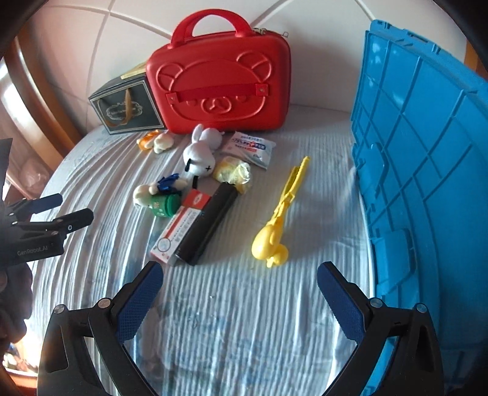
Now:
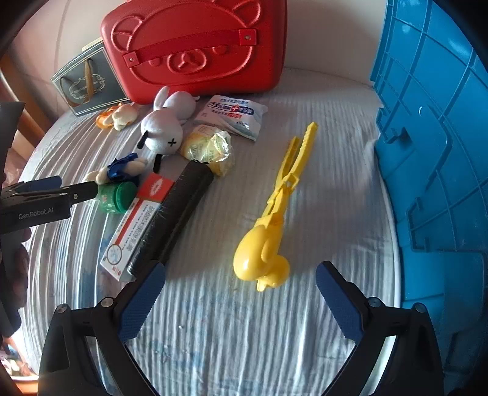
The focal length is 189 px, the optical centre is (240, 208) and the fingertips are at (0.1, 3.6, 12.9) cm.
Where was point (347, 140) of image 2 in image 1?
[335, 166]
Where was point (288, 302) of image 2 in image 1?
[288, 277]
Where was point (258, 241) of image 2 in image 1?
[267, 233]
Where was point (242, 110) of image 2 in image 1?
[257, 146]
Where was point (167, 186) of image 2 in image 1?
[205, 199]
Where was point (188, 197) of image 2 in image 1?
[221, 207]
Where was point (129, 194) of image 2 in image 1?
[176, 203]
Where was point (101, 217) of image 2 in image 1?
[148, 220]
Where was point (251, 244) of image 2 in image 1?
[263, 235]
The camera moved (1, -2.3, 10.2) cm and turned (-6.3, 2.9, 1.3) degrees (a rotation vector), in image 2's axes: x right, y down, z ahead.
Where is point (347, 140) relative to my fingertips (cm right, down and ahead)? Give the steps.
In image 1: (335, 166)
Lens distortion: too large to triangulate
Estimated depth ≈ 24.6 cm
Right of the camera ≈ 16.7 cm
Down from the camera ≈ -10.5 cm
From the fingertips = (right, down, depth) - fingertips = (16.7, -10.5, 24.6) - (0.1, 3.6, 12.9) = (16.6, -14.1, 11.7) cm
Would closing now pinch that exact spot? no
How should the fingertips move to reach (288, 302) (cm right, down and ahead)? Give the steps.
In image 1: (288, 277)
Lens distortion: too large to triangulate
Estimated depth ≈ 17.1 cm
Right of the camera ≈ 5.0 cm
Down from the camera ≈ 9.6 cm
From the fingertips = (right, down, depth) - fingertips = (5.0, 9.6, 17.1) - (0.1, 3.6, 12.9) = (4.9, 6.0, 4.2) cm
Would closing now pinch that exact spot? no
